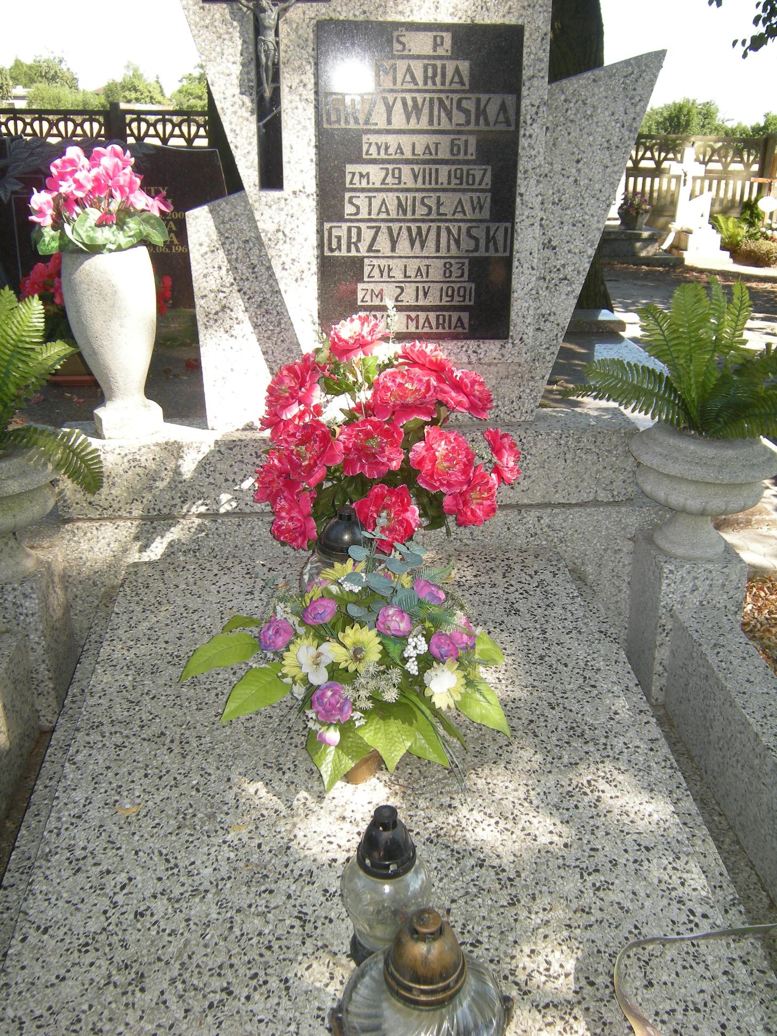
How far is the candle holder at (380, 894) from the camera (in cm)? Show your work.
Edge pixels: (389, 805), (357, 963)
Physical size ≈ 19.9 cm
Size in the image = sqrt((389 - 357)^2 + (963 - 805)^2) = 161 px
Focal length ≈ 930 px
Distance from the camera = focal length * physical size / size in the image = 930 * 19.9 / 161 = 115.0 cm
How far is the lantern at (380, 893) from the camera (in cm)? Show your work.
Edge pixels: (387, 804), (356, 962)
Physical size ≈ 19.8 cm
Size in the image = sqrt((387 - 356)^2 + (962 - 804)^2) = 161 px
Distance from the camera = focal length * physical size / size in the image = 930 * 19.8 / 161 = 114.4 cm
